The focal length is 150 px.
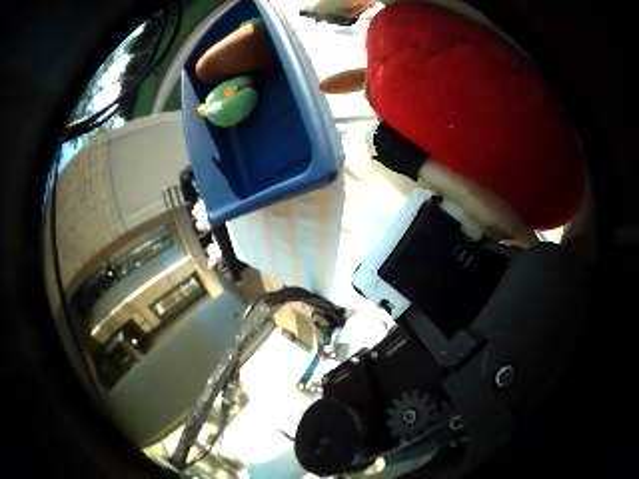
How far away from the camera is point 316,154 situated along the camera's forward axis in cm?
9.6

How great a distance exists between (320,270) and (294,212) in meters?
0.12

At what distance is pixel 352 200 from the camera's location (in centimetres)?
19.9

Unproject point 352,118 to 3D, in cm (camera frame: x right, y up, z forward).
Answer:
(4.0, 14.1, 15.1)

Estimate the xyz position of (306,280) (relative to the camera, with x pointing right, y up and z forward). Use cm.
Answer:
(-2.7, -9.8, 32.3)

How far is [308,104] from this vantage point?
0.08 m

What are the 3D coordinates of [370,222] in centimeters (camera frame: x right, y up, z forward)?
(7.0, 1.8, 20.0)

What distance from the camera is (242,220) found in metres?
0.35

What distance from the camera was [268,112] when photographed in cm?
19.1

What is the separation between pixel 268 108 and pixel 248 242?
1.012ft

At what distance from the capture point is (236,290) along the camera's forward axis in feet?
11.06

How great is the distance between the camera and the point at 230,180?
25.0 centimetres

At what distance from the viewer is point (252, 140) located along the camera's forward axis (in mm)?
228

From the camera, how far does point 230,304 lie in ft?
11.42

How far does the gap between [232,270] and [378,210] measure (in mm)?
606

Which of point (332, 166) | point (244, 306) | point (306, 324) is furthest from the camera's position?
point (244, 306)

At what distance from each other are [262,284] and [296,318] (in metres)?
0.79

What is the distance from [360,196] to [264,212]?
194mm

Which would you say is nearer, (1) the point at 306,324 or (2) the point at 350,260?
(2) the point at 350,260

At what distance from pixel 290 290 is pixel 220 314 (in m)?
4.29

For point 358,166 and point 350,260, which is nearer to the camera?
point 358,166

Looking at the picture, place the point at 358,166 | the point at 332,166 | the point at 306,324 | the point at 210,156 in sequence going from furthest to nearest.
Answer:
the point at 306,324 → the point at 210,156 → the point at 358,166 → the point at 332,166

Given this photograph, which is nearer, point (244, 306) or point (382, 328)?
point (382, 328)
